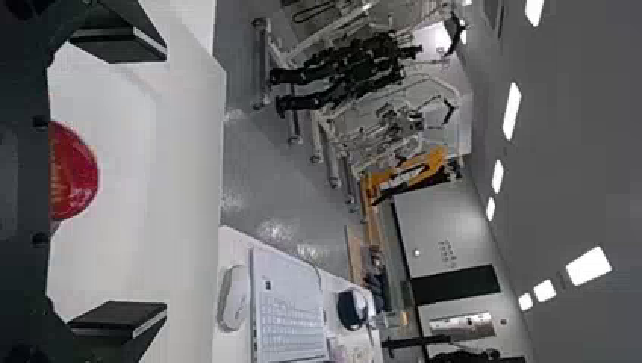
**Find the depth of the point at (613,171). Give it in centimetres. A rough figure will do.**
287 cm.

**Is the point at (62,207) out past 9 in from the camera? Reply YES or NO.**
NO.

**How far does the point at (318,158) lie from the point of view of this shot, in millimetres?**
3534 mm.

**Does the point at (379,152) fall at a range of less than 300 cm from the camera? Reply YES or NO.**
NO.

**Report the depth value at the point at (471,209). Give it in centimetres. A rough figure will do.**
781 cm.

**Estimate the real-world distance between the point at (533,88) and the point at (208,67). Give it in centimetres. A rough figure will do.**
459 cm.

